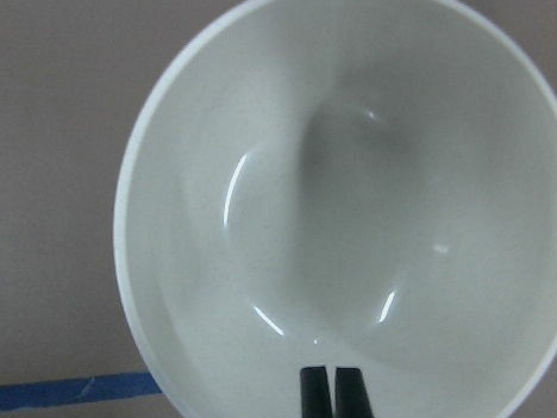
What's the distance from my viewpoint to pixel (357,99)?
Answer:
22.3 cm or so.
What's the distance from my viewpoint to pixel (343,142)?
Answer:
22.7 cm or so.
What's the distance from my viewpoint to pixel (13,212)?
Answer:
21.7 cm or so.
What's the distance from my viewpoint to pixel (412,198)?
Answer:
23.3 cm or so.
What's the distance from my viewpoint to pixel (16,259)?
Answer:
21.9 cm or so.
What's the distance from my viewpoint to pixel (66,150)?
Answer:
21.9 cm or so.
